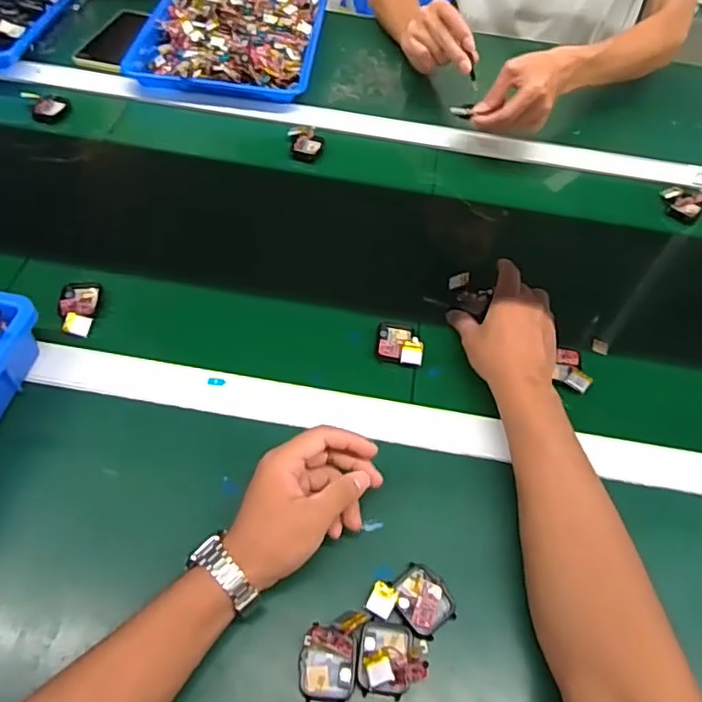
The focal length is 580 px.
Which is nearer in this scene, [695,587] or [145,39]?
[695,587]

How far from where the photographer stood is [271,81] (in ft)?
2.486

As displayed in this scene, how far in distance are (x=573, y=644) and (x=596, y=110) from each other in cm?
78.1

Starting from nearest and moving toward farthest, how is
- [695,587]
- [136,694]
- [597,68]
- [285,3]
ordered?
[136,694], [695,587], [597,68], [285,3]

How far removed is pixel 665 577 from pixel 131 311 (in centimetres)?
53.5

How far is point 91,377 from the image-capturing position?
0.524 m

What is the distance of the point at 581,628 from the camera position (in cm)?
37.1

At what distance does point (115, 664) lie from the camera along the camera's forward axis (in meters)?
0.350

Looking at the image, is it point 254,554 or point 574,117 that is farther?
point 574,117

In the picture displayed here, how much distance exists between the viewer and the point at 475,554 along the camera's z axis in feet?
1.508

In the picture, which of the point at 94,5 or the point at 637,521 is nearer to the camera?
the point at 637,521

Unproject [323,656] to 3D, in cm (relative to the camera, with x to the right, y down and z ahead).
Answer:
(-1.9, 21.3, 40.7)

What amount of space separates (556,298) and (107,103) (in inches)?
37.83

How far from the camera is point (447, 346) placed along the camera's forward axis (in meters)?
0.559

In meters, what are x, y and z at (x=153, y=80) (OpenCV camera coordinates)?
(-0.258, -0.354, 0.757)

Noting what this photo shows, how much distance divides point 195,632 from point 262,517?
0.079m

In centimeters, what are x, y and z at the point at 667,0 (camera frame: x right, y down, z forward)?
(43.0, -47.6, 76.9)

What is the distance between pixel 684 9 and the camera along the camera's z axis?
75.8cm

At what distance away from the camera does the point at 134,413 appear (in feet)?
1.647

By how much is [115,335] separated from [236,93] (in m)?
0.373

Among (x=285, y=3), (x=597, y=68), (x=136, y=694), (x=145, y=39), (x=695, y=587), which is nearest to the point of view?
(x=136, y=694)

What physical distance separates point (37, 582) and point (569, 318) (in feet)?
3.770

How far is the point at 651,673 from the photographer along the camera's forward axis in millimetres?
340
